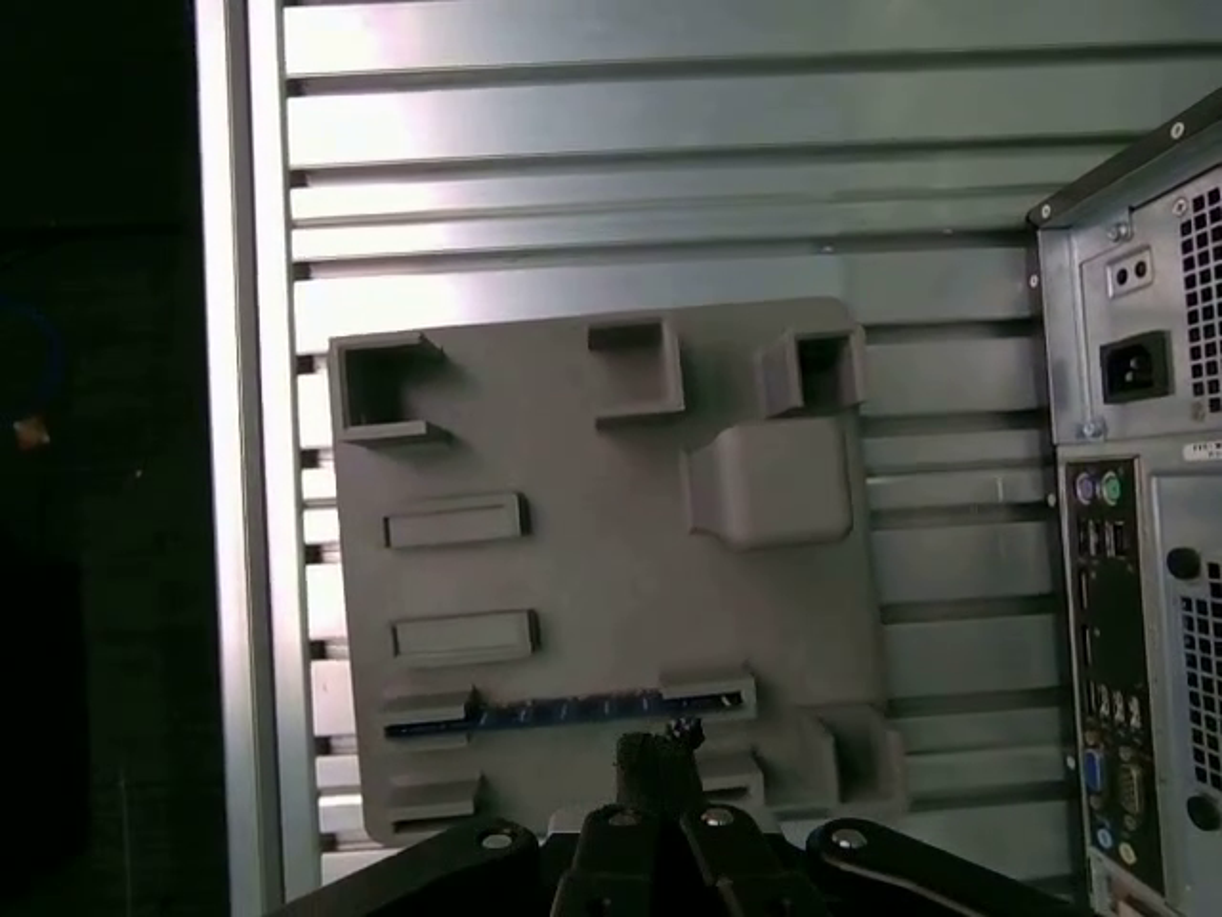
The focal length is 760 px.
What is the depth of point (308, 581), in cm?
31.5
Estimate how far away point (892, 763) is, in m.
0.28
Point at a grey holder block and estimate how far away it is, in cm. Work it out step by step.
Position in the image: (770, 482)
Edges: (762, 423), (772, 545)
Apparent span = sqrt((772 - 762)^2 + (545 - 423)^2) = 122 px
Actual span ≈ 2.8 cm
Distance from the camera = focal length * actual span / apparent span = 760 * 2.8 / 122 = 17.4 cm
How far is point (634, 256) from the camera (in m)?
0.32
